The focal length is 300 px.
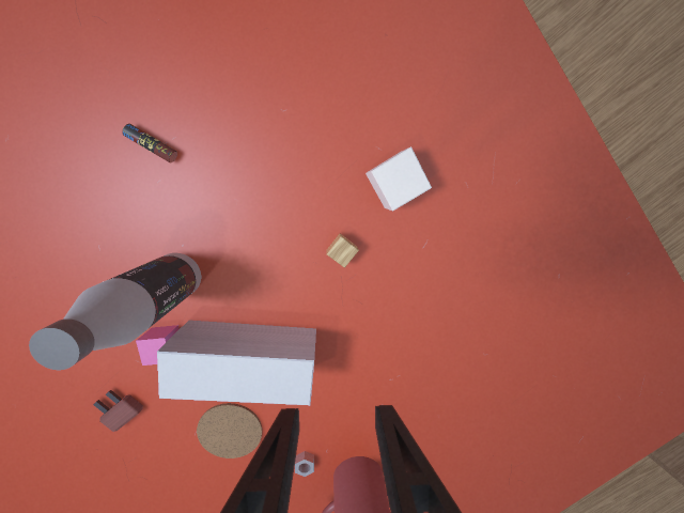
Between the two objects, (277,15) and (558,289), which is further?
(558,289)

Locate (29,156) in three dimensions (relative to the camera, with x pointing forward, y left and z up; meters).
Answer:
(0.310, 0.327, 0.105)

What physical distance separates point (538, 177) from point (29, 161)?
558 mm

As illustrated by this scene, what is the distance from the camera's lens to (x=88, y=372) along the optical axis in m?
0.370

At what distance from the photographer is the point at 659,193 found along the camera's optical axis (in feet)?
3.244

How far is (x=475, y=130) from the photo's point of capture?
0.329 metres

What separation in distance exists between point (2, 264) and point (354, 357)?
420 millimetres

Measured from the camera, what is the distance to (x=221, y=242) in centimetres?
34.2

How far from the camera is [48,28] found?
0.285m

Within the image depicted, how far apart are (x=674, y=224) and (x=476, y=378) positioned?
46.17 inches

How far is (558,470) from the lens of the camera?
1.475ft

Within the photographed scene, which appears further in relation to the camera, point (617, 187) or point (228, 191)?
point (617, 187)

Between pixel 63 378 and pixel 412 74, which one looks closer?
pixel 412 74

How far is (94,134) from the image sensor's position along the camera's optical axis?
30.9cm

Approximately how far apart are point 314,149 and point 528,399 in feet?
1.448

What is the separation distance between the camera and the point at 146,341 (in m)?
0.331

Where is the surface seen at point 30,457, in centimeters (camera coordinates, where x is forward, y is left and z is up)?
(39.4, 41.4, -26.8)
